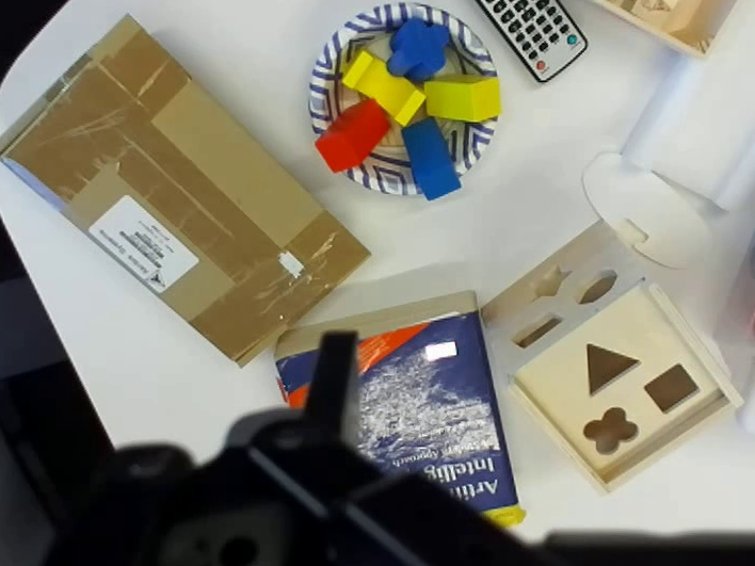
Work out the camera-relative left/right, up/down and forward/back move that takes the blue Artificial Intelligence book at 430,405 to the spot where the taped cardboard box at 127,146 is. -> Left 23.1 centimeters, up 22.0 centimeters, back 13.8 centimeters.
Horizontal position check: is the blue-and-white patterned bowl at 383,173 right or left of the taped cardboard box at 127,146 in the image? -> Right.
The blue Artificial Intelligence book won't move. To reach it, does the blue-and-white patterned bowl at 383,173 go up or down in the image? -> Down.
